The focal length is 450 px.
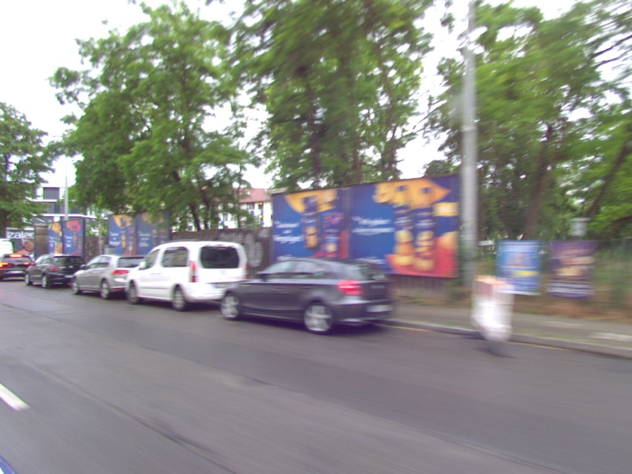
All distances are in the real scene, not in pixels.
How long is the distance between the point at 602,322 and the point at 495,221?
13247mm

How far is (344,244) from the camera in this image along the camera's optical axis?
13.6 m

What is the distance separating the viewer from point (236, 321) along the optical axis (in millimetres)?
9715

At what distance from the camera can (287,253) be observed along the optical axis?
1561 centimetres

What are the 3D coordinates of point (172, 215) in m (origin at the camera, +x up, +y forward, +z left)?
(0.94, 20.85, 6.42)

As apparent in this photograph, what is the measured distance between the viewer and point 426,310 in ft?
36.7

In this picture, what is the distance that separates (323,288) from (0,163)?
50038 mm

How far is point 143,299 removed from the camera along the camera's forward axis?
13.0 m

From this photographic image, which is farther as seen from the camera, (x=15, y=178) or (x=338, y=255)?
(x=15, y=178)

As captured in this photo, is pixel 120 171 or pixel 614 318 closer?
pixel 614 318

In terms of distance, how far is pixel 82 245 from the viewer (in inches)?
1167

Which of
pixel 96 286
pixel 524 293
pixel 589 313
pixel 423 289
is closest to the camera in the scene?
pixel 589 313

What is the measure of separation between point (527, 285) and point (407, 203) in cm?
379

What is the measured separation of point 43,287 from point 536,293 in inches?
764

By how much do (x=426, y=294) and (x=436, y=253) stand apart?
43.5 inches

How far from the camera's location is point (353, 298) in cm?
782

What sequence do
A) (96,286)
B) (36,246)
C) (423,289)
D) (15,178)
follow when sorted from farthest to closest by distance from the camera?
1. (15,178)
2. (36,246)
3. (96,286)
4. (423,289)

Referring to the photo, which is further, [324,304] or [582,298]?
[582,298]

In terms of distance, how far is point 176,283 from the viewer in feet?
38.5

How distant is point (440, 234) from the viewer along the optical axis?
1125 centimetres

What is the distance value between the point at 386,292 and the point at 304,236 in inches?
277

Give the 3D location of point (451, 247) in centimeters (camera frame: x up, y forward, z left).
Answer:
(-24, 1103, -340)

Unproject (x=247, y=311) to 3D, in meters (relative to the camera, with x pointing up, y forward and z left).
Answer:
(-1.50, 9.48, 1.40)
